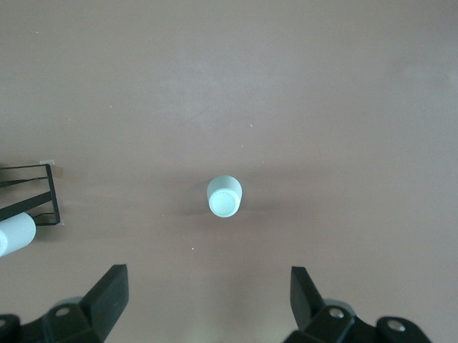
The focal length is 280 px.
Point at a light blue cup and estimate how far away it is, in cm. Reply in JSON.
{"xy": [225, 189], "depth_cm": 50.8}
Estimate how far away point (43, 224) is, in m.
0.59
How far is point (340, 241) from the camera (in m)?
0.62
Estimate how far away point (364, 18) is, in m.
0.54
